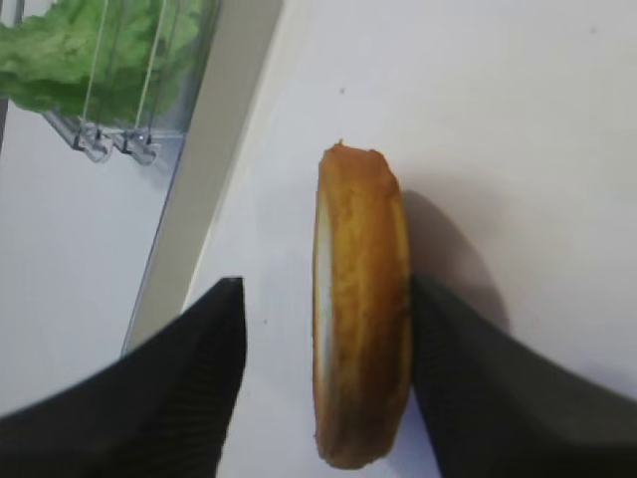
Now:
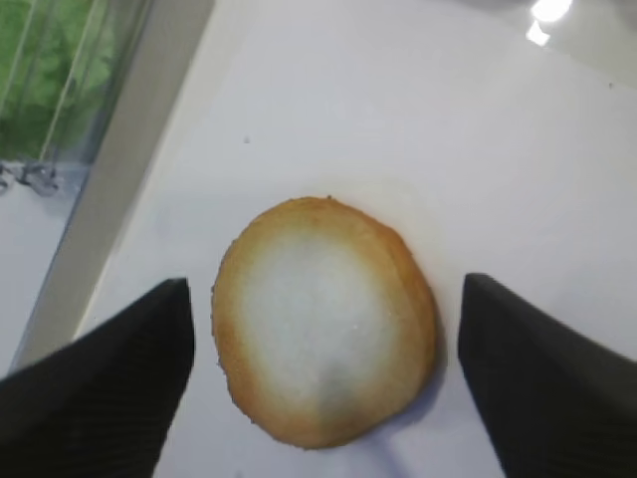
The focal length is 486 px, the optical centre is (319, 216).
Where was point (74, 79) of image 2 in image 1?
[162, 36]
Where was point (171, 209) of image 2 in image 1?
[266, 173]
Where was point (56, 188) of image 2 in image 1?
[154, 156]
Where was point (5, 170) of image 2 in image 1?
[103, 135]
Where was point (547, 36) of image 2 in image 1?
out of view
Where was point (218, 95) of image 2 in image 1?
[310, 40]
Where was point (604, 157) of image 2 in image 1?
out of view
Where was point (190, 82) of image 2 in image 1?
[280, 31]
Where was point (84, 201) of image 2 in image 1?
[181, 169]
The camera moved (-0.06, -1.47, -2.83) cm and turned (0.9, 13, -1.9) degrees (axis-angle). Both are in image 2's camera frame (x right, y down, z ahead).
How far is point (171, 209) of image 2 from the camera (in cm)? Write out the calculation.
Same point in image 1: (266, 173)
Lens distortion: small
With the camera's turn undone = (266, 173) rotated by (-0.9, -13, 1.9) degrees = (151, 175)
Shift in y = 175 − 209 = -34 px
Pixels from centre = 175 − 216 = -41 px
Depth = (focal length × move down − pixels from centre × move ahead) ÷ shift = (486 × (-1.47) − (-41) × (-2.83)) ÷ (-34) = (-714.42 − 116.03) ÷ (-34) = -830.45 ÷ (-34) = 24.4 cm
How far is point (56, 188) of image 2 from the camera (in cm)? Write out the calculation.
Same point in image 1: (154, 156)
Lens distortion: small
With the camera's turn undone = (154, 156) rotated by (-0.9, -13, 1.9) degrees = (21, 149)
Shift in y = 149 − 188 = -39 px
Pixels from centre = 149 − 216 = -67 px
Depth = (focal length × move down − pixels from centre × move ahead) ÷ shift = (486 × (-1.47) − (-67) × (-2.83)) ÷ (-39) = (-714.42 − 189.61) ÷ (-39) = -904.03 ÷ (-39) = 23.2 cm
